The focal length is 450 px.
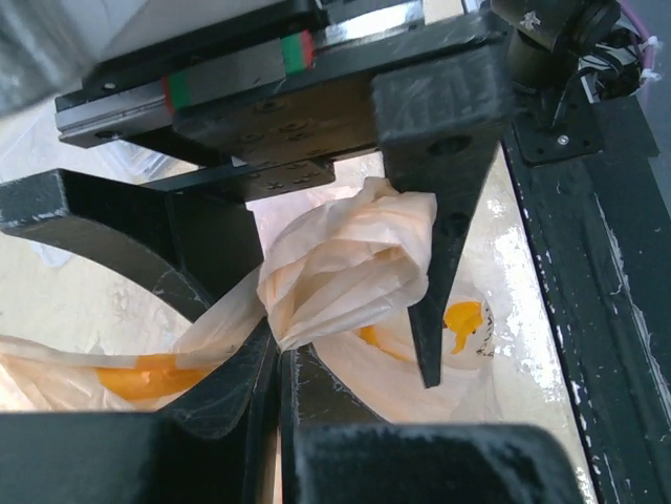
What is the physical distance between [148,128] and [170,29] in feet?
0.087

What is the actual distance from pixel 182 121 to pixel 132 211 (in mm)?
33

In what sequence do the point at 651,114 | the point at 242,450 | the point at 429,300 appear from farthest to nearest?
1. the point at 651,114
2. the point at 429,300
3. the point at 242,450

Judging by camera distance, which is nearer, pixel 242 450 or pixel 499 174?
pixel 242 450

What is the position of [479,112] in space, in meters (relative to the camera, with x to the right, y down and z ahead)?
(0.024, -0.023, 0.076)

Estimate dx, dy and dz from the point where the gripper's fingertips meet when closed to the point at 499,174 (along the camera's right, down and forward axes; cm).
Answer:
(17.5, -10.0, 29.7)

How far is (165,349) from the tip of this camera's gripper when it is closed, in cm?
33.4

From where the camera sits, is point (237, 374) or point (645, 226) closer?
point (237, 374)

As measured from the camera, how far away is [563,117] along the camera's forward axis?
0.440 m

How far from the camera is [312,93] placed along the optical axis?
0.283 ft

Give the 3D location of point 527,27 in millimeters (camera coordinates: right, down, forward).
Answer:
(156, -181, 374)

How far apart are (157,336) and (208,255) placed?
1.119 ft

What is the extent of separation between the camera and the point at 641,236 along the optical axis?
0.399 m

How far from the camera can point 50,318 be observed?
0.465 metres

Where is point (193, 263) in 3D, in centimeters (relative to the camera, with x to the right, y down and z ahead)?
(-4.2, 0.3, 13.2)

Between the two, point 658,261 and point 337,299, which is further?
point 658,261

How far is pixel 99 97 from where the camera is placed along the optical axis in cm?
9.4

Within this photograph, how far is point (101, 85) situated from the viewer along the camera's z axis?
0.091m

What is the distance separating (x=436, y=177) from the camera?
97 mm

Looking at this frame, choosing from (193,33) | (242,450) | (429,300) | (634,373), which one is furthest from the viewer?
(634,373)

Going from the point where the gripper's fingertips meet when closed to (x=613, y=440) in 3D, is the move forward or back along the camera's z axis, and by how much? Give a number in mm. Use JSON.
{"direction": "forward", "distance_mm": 211}

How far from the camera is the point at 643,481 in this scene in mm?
347

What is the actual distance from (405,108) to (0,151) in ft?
2.141

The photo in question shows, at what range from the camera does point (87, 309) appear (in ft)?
1.518

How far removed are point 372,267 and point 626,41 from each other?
484 mm

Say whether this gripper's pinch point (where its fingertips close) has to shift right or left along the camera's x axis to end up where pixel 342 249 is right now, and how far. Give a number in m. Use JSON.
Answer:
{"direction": "right", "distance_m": 0.019}
